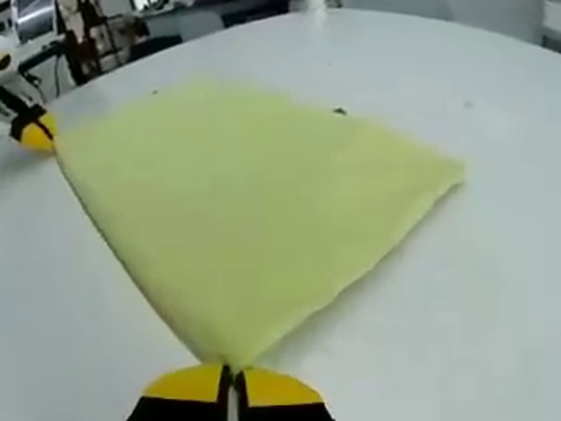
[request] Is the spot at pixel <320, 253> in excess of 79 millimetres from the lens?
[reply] yes
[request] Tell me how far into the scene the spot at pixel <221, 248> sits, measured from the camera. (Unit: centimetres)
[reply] I'd estimate 17.7 centimetres.
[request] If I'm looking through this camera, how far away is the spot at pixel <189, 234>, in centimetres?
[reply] About 18.9 centimetres.
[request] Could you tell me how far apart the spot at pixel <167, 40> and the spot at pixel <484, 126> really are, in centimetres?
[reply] Best guess: 269.4 centimetres.
